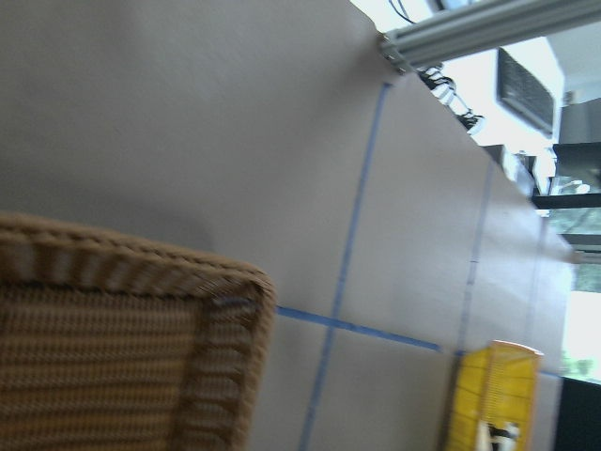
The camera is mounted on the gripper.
Looking through the camera, the spot at <188, 238> is about 38.7 cm away.
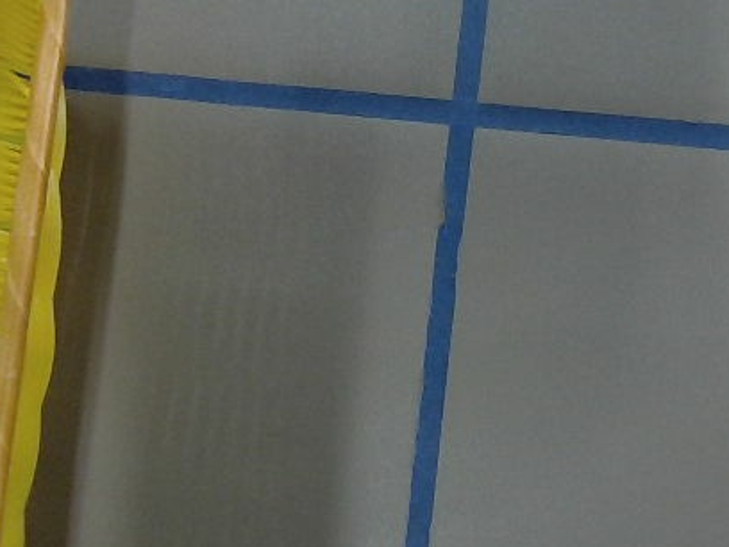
Looking through the camera, the spot at <713, 478> is about 32.8 cm away.
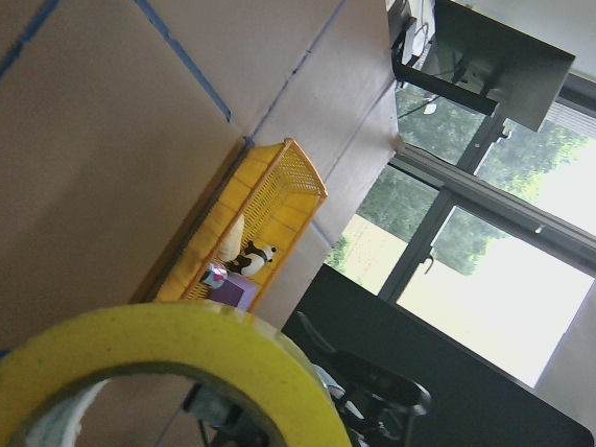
Looking through the camera, the spot at <238, 124> is about 72.8 cm away.
